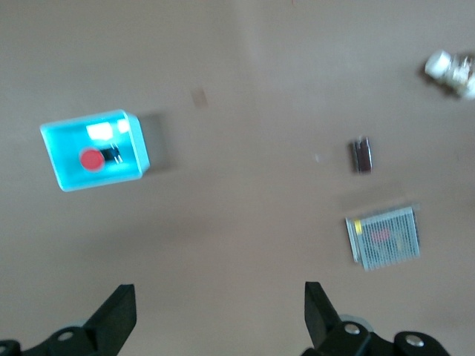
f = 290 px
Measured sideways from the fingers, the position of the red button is 23.2 centimeters to the left.
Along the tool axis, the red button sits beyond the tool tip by 30.9 centimeters.
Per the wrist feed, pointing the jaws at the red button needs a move up.
